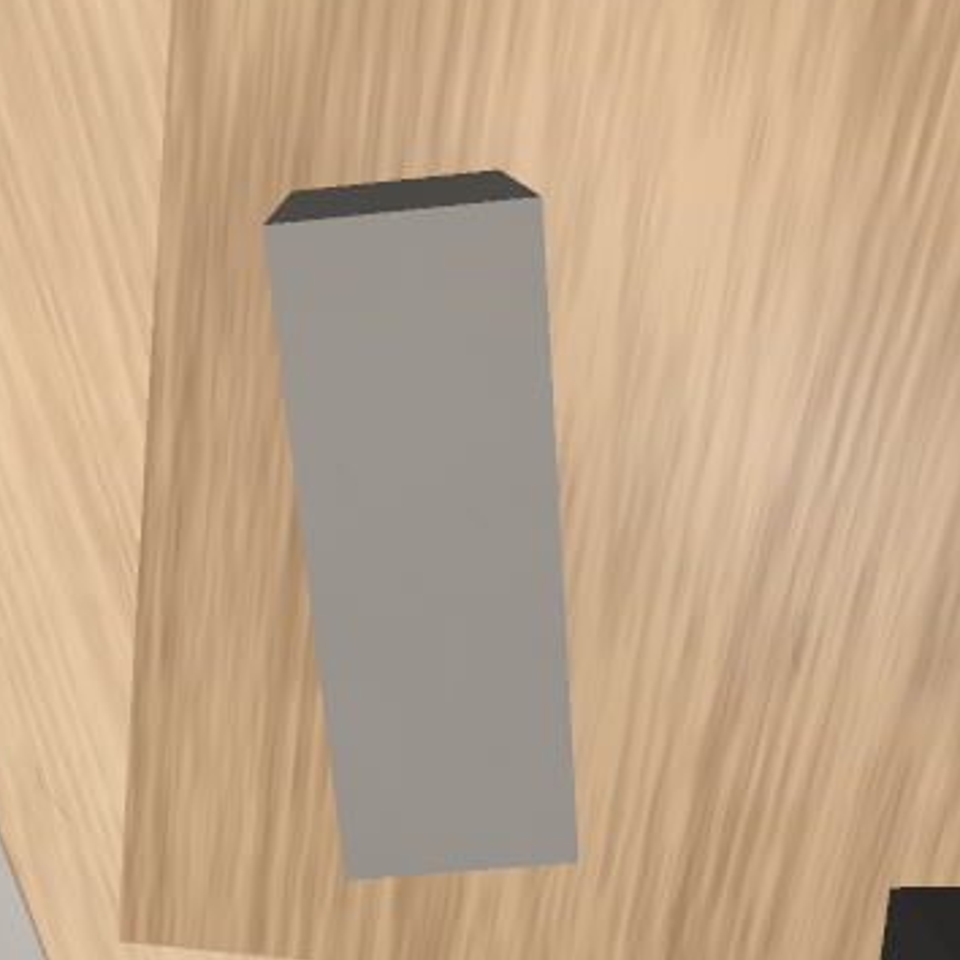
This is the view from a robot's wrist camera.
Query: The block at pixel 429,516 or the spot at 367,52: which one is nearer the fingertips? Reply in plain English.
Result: The block at pixel 429,516, it's closer.
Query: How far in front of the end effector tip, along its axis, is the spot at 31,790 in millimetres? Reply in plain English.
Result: Looks like 118 millimeters.
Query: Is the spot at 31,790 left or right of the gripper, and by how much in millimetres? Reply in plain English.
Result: About 67 millimeters to the left.
